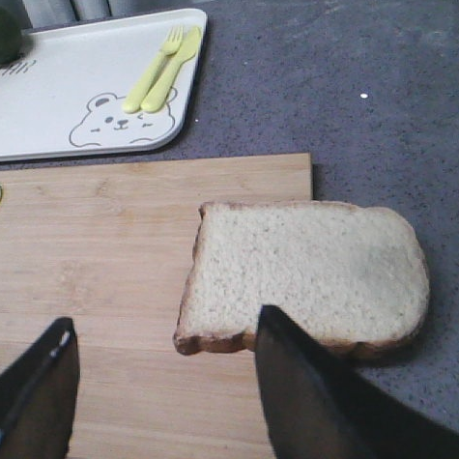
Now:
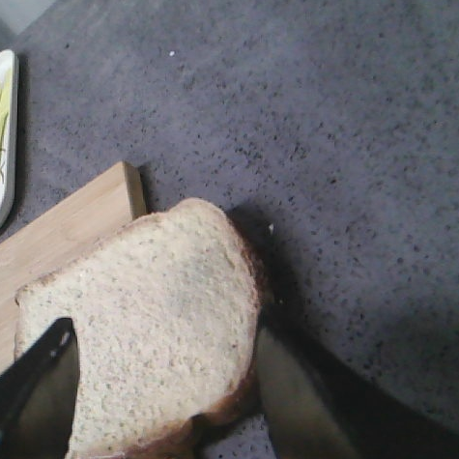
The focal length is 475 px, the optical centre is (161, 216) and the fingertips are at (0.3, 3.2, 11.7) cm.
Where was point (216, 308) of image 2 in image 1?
[392, 286]
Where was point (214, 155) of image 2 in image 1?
[384, 187]
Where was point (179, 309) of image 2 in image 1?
[360, 274]
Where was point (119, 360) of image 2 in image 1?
[299, 286]
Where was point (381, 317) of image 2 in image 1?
out of view
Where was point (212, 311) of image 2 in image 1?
[388, 286]
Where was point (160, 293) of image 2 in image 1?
[345, 258]
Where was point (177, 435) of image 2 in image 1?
[342, 348]
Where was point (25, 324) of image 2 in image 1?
[209, 228]
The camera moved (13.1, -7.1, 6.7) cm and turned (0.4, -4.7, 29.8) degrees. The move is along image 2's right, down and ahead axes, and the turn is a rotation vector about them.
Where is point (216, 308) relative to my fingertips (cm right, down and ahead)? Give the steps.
Match in image 1: (392, 286)
Lens distortion: small
Without the rotation = (392, 286) rotated by (-0.4, 4.7, -29.8) degrees = (446, 152)
Disparity in x = 446 - 216 = 230 px
Pixels from centre = 446 - 161 = 285 px
Depth = (focal length * move right - pixels from centre * move ahead) / disparity = (475 * 13.1 - 285 * 6.7) / 230 = (6222.5 - 1909.5) / 230 = 4313 / 230 = 18.8 cm
Right of the camera = (x - centre x) * depth / focal length = (216 - 161) * 18.8 / 475 = 2.2 cm
Down from the camera = (y - centre y) * depth / focal length = (308 - 216) * 18.8 / 475 = 3.6 cm
Offset = (right, down, depth) - fingertips = (2.2, 3.6, 18.8) - (0.3, 3.2, 11.7) = (1.9, 0.4, 7.1) cm
Between the fingers? no
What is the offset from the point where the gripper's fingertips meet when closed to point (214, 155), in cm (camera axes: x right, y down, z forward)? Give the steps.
Match in image 1: (384, 187)
Lens distortion: small
Without the rotation = (384, 187) rotated by (-0.4, 4.7, -29.8) degrees = (386, 68)
Disparity in x = 386 - 214 = 172 px
Pixels from centre = 386 - 161 = 225 px
Depth = (focal length * move right - pixels from centre * move ahead) / disparity = (475 * 13.1 - 225 * 6.7) / 172 = (6222.5 - 1507.5) / 172 = 4715 / 172 = 27.4 cm
Right of the camera = (x - centre x) * depth / focal length = (214 - 161) * 27.4 / 475 = 3.1 cm
Down from the camera = (y - centre y) * depth / focal length = (155 - 216) * 27.4 / 475 = -3.5 cm
Offset = (right, down, depth) - fingertips = (3.1, -3.5, 27.4) - (0.3, 3.2, 11.7) = (2.8, -6.7, 15.7) cm
Between the fingers? no
